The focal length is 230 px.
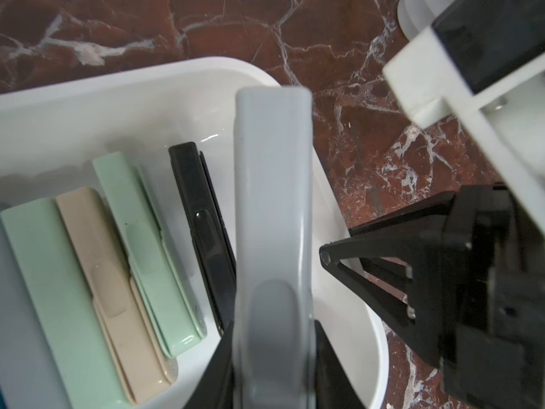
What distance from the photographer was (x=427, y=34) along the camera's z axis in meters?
0.084

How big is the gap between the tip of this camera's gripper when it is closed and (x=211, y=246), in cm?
8.8

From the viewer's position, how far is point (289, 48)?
25.3 cm

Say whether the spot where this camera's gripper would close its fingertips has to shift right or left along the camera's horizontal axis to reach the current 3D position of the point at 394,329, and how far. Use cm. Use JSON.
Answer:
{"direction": "right", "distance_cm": 6.4}

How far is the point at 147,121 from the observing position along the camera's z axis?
6.23 inches

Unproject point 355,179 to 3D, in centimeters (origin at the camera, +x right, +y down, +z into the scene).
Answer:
(9.2, -2.6, 25.1)

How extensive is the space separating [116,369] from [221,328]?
2.65 inches

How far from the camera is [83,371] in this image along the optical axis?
0.466ft

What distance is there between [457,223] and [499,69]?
2.12 inches

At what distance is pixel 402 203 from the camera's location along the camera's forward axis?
262mm

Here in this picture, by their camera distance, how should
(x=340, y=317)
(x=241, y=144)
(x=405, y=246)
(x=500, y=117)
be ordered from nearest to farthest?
(x=241, y=144) → (x=500, y=117) → (x=405, y=246) → (x=340, y=317)

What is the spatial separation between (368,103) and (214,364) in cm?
28.6

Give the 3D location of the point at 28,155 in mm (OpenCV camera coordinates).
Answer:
(-155, -29, 147)

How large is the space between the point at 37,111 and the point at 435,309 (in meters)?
0.219

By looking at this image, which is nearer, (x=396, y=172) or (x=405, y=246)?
(x=405, y=246)

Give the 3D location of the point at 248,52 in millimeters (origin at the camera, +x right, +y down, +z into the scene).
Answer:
(-25, -150, 240)

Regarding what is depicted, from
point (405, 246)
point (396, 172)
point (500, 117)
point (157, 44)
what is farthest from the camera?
point (396, 172)

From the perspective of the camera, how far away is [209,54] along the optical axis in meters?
0.229

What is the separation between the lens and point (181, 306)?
160 millimetres

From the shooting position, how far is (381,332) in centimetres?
15.5

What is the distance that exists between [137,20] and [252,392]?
0.947ft

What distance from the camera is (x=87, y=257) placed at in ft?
0.487

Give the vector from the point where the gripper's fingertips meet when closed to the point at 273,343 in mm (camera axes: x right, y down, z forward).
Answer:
(-1, -14, -33)

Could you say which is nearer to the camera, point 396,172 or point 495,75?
point 495,75

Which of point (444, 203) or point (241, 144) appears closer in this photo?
point (241, 144)

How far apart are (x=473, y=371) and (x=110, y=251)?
0.195 meters

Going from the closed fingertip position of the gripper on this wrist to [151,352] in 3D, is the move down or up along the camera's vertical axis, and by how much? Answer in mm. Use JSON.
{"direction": "down", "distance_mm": 42}
